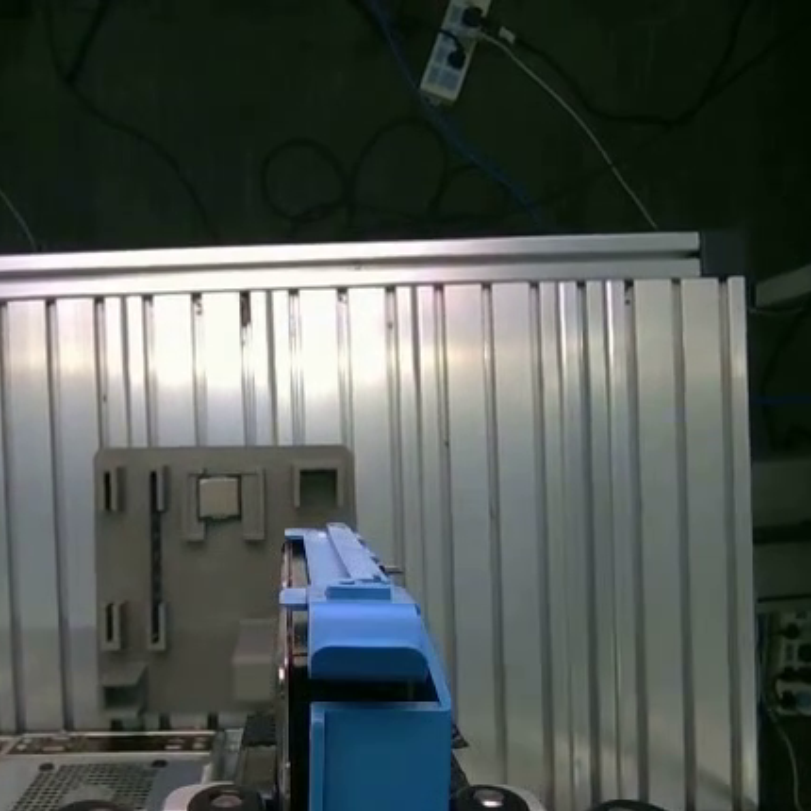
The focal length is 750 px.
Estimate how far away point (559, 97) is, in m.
1.454
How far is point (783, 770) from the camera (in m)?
1.470
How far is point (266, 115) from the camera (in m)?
1.451
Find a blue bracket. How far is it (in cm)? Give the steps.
Location: (378, 753)
Edge pixels: (310, 712), (449, 697)
Size in the image = √((449 - 310)² + (712 - 697)²) = 140 px
Physical size ≈ 2.1 cm
Distance from the camera = focal length · physical size / size in the image = 750 · 2.1 / 140 = 11.2 cm
